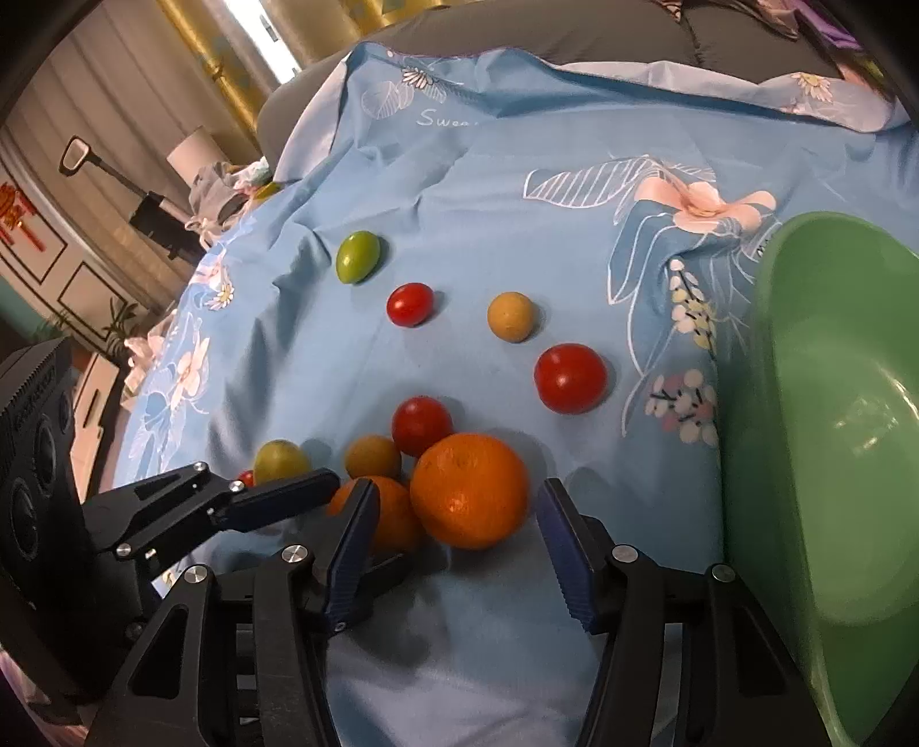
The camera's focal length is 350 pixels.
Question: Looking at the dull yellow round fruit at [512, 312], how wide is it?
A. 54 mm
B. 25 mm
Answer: B

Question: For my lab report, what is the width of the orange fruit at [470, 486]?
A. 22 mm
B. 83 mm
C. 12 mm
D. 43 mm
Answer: D

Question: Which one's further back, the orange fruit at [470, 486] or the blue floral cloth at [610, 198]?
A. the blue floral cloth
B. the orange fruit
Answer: A

